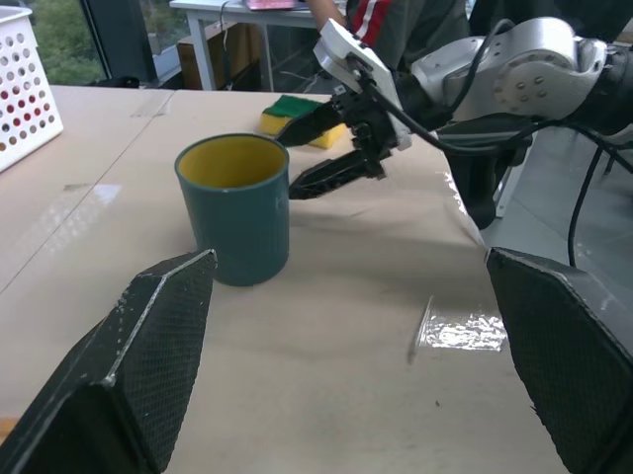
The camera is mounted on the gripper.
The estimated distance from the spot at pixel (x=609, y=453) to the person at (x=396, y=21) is 35.5 in.
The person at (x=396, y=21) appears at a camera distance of 32.0 in.
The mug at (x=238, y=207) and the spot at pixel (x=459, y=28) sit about 32.8 in from each other.
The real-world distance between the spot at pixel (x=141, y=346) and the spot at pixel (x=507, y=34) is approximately 12.5 in.
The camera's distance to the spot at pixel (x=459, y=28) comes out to 33.8 in.
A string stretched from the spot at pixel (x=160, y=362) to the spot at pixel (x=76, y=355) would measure 0.5 in.
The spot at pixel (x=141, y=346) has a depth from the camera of 2.5 in.
